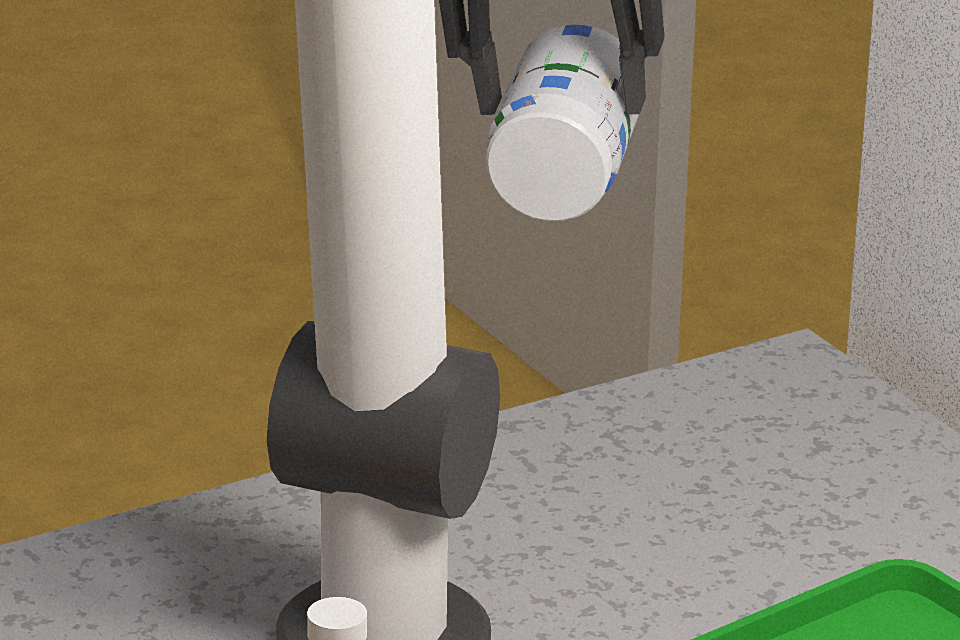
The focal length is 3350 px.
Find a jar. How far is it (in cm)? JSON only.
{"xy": [560, 125], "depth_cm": 203.9}
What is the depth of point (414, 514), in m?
1.880
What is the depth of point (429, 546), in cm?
189.9
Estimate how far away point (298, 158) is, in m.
4.891
